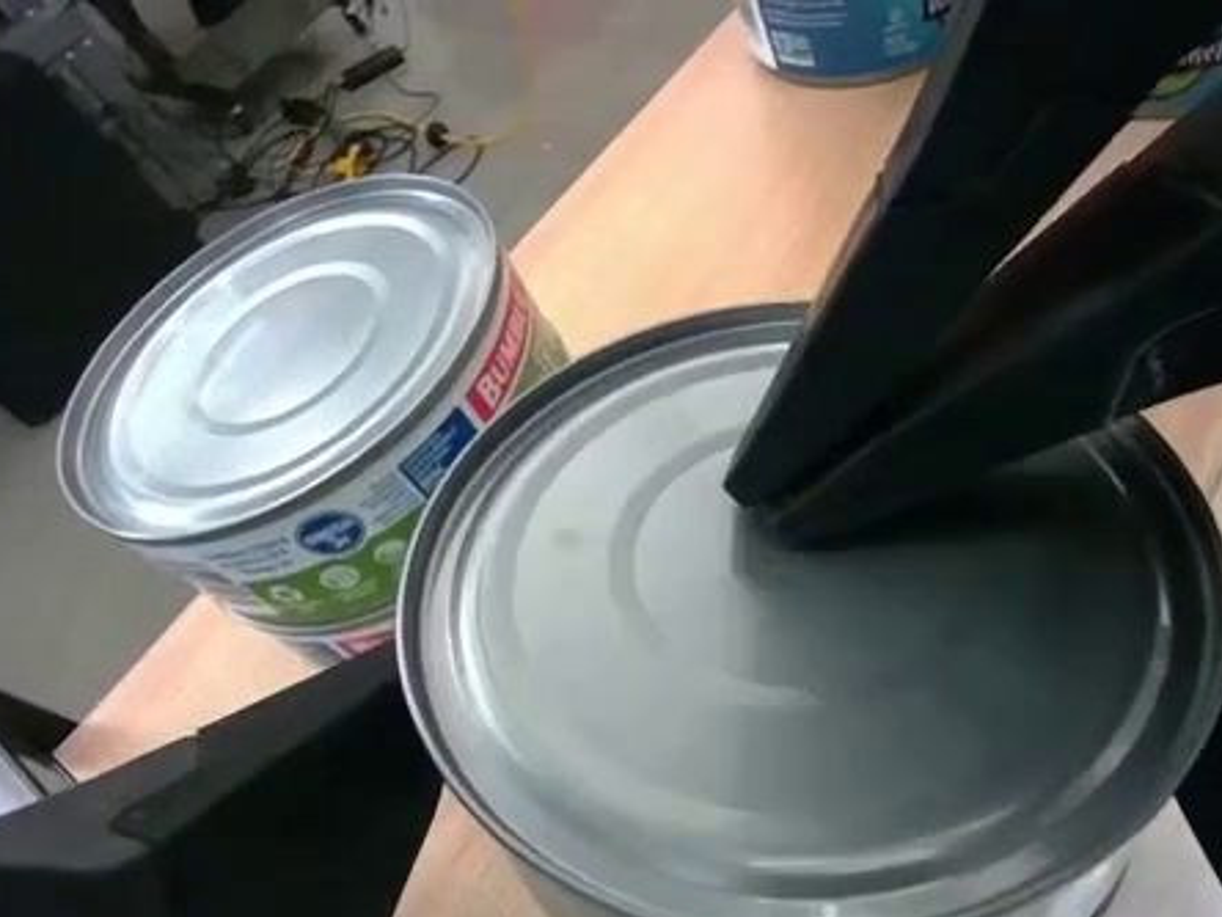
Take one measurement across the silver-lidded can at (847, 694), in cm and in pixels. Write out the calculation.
True size ≈ 8.2 cm
Edge pixels: (417, 539), (1160, 808)
Size in the image = √((1160 - 417)² + (808 - 539)²) = 790 px
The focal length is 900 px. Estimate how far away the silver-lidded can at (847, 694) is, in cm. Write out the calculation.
Depth = focal length × true size / size in the image = 900 × 8.2 / 790 = 9.3 cm
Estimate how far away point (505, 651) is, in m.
0.10
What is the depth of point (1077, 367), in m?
0.08
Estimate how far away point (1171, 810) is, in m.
0.27
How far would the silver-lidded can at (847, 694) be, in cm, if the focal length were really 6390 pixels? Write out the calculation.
Depth = focal length × true size / size in the image = 6390 × 8.2 / 790 = 66.3 cm
